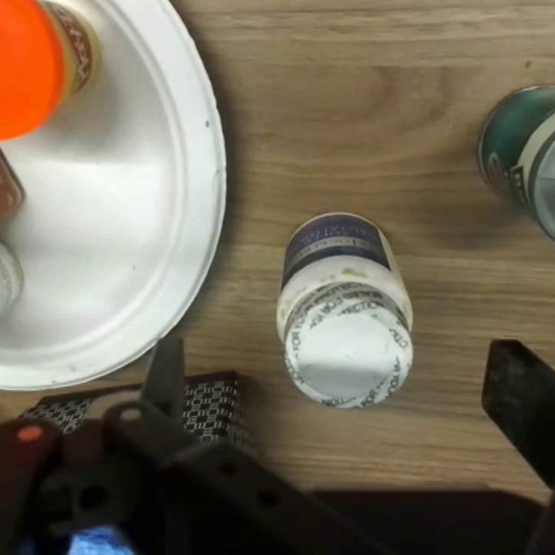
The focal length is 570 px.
the white-capped bottle at (345, 308) physical width (mm) ... 43
3D distance between the plate at (104, 200) and the white-capped bottle at (345, 308) (mm) ... 135
the white-capped bottle at (345, 308) z distance from camera (mm) ... 166
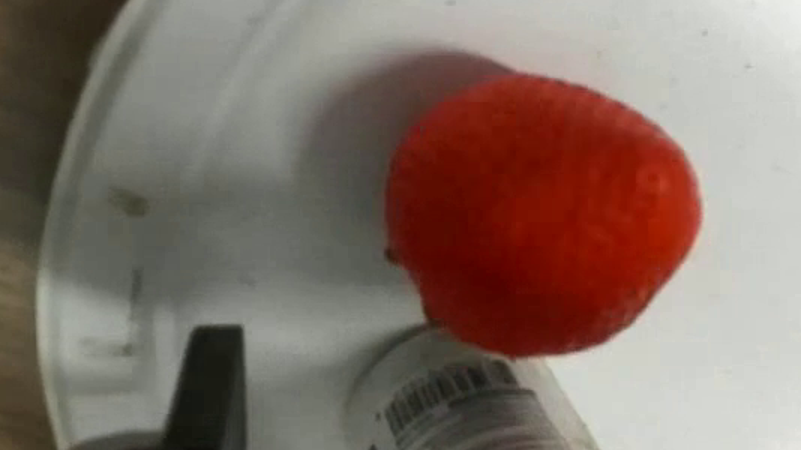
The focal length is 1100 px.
the red ball at (542, 216) physical width (mm) ... 43
the red ball at (542, 216) z distance from camera (mm) ... 151
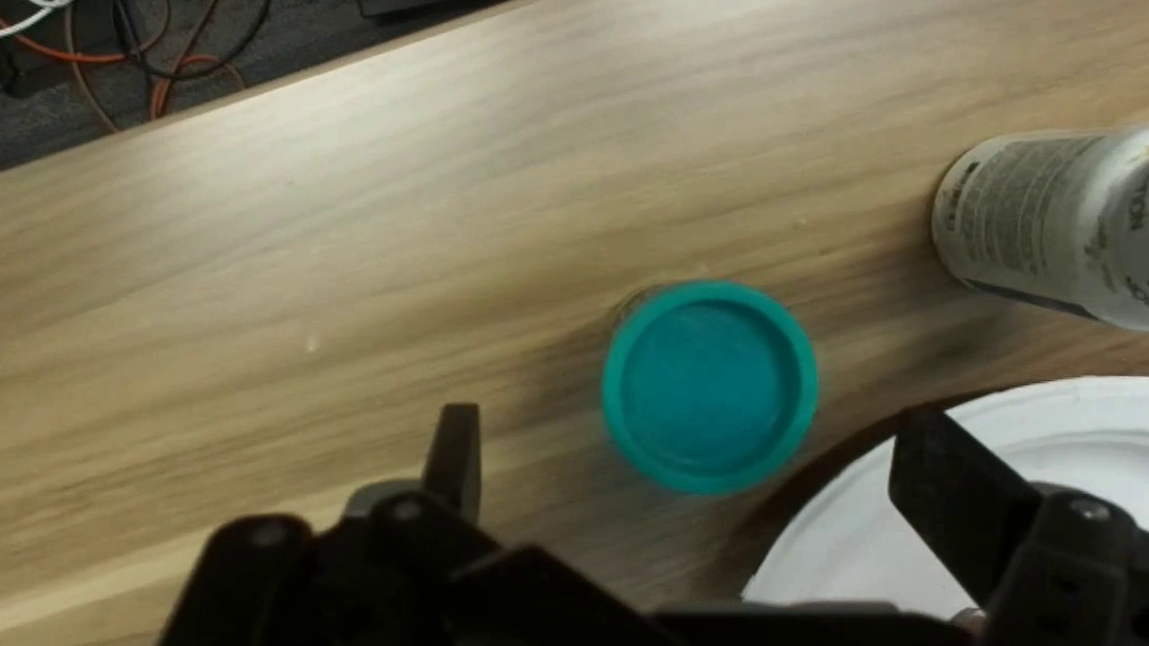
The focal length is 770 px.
the teal-lidded tub at (708, 391) physical width (mm) ... 51
the white bottle at (1057, 225) z distance from camera (mm) ... 175
